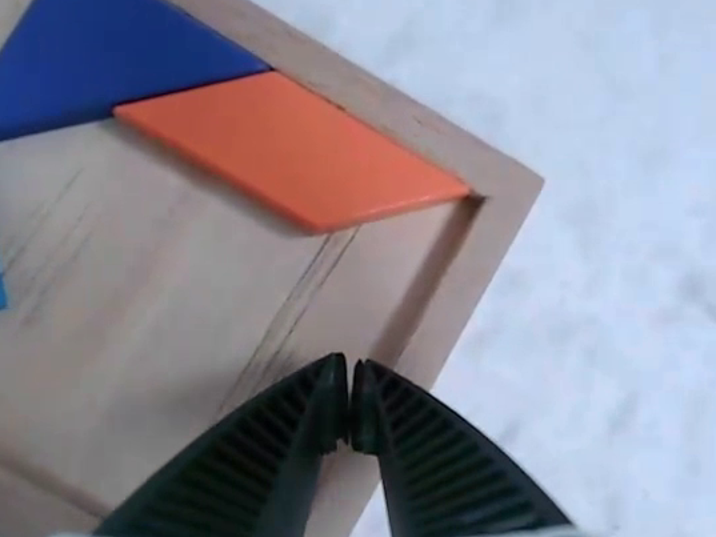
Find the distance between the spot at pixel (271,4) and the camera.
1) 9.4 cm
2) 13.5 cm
2)
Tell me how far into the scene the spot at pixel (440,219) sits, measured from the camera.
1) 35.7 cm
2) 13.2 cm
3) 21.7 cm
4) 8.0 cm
2)
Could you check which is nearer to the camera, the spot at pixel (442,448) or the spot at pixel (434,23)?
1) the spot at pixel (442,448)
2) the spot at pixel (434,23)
1)
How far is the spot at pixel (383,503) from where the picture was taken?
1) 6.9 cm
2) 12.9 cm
2)
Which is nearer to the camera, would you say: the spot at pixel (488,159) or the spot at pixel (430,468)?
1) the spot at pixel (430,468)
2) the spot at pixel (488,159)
1)
